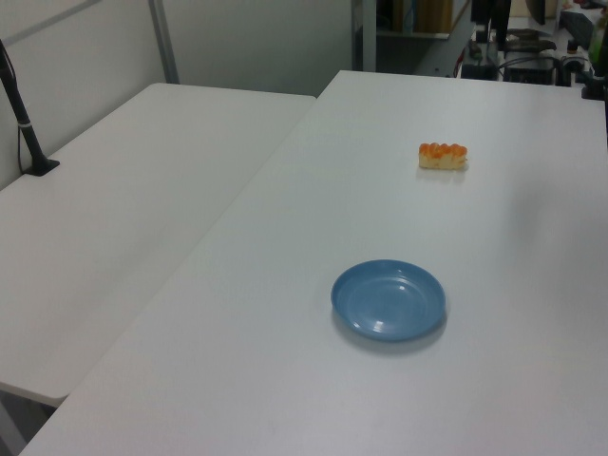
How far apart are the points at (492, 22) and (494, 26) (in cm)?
0.8
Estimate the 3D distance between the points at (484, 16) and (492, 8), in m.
0.04
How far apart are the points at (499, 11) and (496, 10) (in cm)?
0.6
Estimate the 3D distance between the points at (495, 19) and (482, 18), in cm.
12.3
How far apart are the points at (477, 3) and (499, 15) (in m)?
0.13
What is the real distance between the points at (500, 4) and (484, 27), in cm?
10.1
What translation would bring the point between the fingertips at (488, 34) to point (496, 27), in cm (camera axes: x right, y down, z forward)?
2.4, -2.4, 2.7
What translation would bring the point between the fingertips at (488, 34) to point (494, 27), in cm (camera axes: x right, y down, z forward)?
2.1, -2.5, 2.9
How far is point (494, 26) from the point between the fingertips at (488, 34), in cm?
4.4
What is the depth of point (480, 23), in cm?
106.7
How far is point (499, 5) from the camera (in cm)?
113.1
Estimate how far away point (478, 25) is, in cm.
107.2
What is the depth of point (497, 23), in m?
1.15
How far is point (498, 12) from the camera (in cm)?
113.8
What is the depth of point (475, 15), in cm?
105.2
